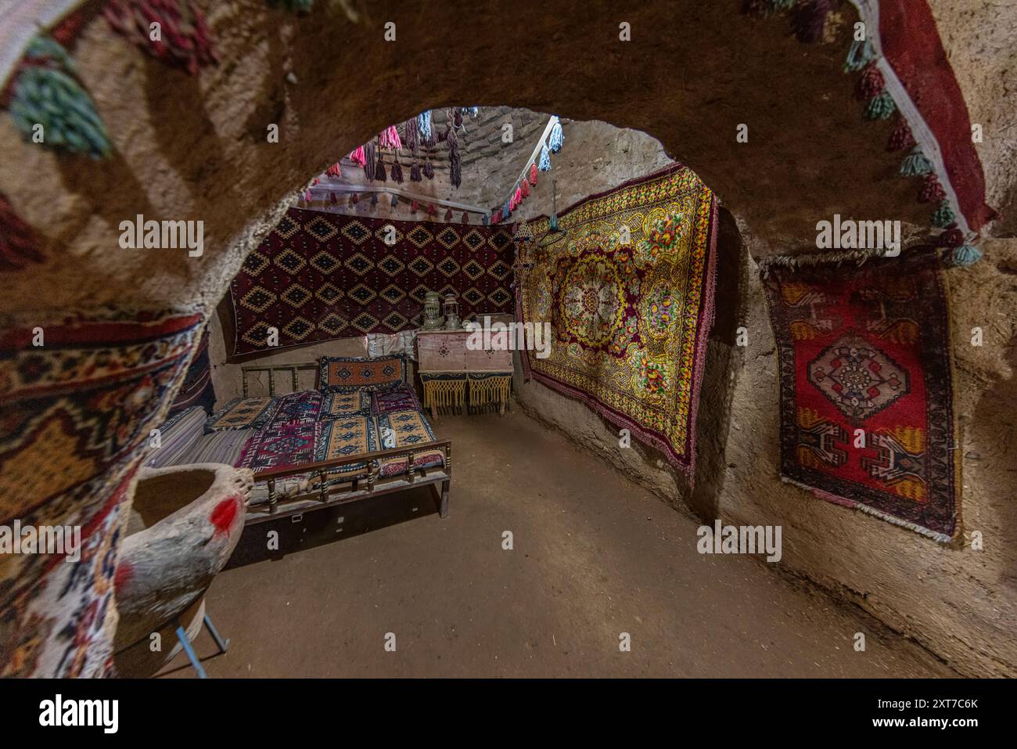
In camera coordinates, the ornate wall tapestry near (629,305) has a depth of 2.29 meters.
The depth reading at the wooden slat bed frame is 1.90 meters.
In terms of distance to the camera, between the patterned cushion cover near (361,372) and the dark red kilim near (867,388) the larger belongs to the patterned cushion cover.
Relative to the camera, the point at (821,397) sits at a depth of 1.46 meters.
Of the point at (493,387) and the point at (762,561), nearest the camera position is the point at (762,561).
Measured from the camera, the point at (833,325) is 1.38 meters away.
